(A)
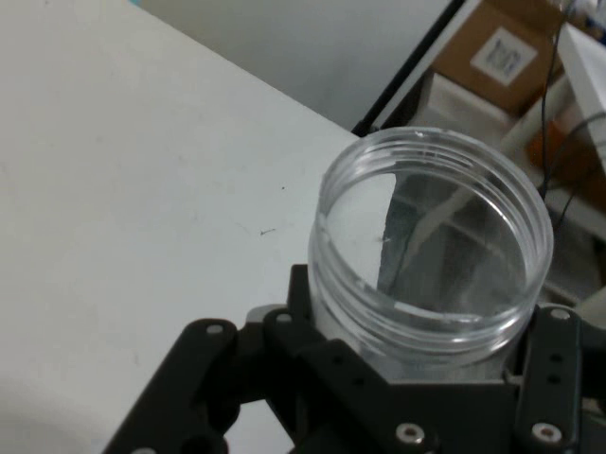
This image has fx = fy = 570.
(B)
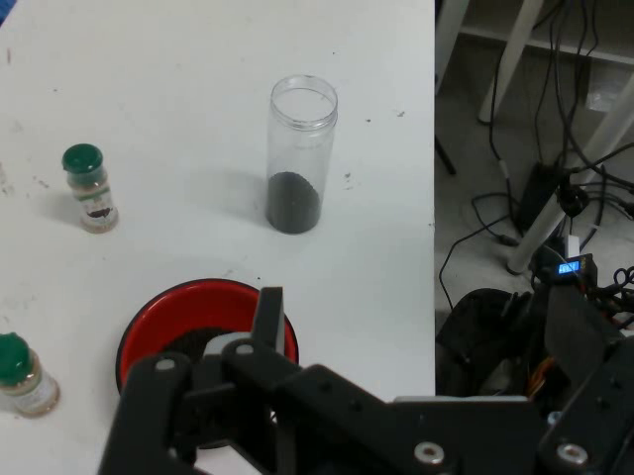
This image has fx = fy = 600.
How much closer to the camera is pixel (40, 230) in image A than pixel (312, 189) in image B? 3.8 inches
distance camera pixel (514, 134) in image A 43.7 inches
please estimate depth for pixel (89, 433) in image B 21.2 inches
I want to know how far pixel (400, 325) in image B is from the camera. 24.5 inches
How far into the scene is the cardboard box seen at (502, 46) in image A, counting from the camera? 46.8 inches
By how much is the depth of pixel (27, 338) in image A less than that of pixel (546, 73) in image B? 47.3 inches
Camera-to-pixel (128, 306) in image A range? 20.1 inches
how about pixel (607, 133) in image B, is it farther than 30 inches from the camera yes
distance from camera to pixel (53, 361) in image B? 22.4 inches
